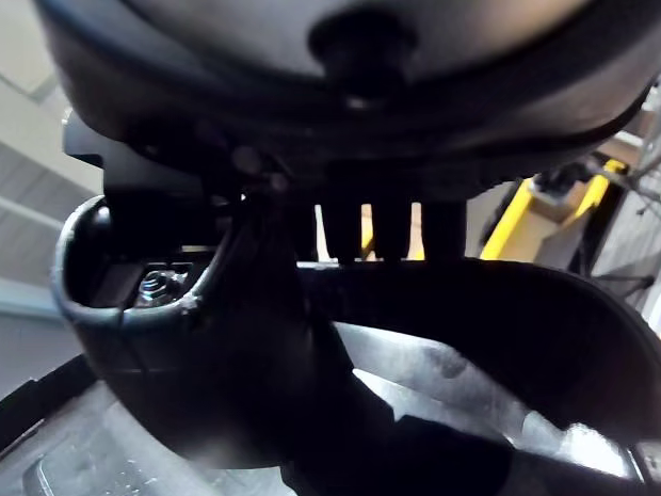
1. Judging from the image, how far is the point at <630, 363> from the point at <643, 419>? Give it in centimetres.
approx. 1.1 centimetres
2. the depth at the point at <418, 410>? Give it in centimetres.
approx. 9.0 centimetres
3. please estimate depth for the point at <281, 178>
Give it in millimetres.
approx. 61 millimetres
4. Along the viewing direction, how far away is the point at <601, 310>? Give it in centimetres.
approx. 7.5 centimetres
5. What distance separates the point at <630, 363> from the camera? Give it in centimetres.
approx. 6.9 centimetres
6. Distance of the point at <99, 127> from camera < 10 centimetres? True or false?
true
